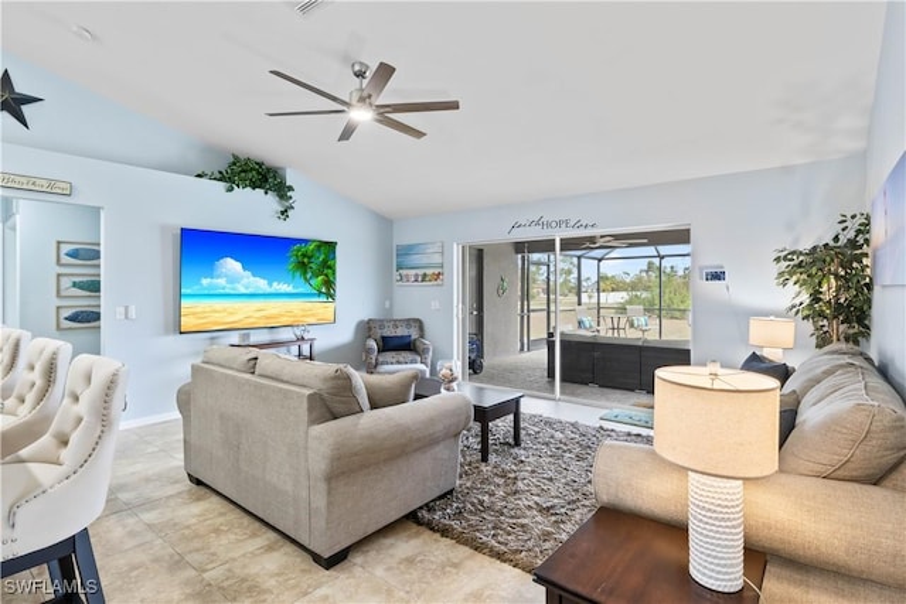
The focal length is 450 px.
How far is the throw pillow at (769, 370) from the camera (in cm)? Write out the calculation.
Edge pixels: (744, 359), (789, 376)
Real span ≈ 35.0 cm
Span in pixels = √((789 − 744)² + (376 − 359)²) = 48 px
Distance from the camera = focal length × real span / span in pixels = 450 × 35.0 / 48 = 328.1 cm
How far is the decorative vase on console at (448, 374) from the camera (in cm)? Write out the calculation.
Edge pixels: (447, 361), (449, 392)
Real span ≈ 24.0 cm
Span in pixels = √((449 − 447)² + (392 − 361)²) = 31 px
Distance from the camera = focal length × real span / span in pixels = 450 × 24.0 / 31 = 348.4 cm
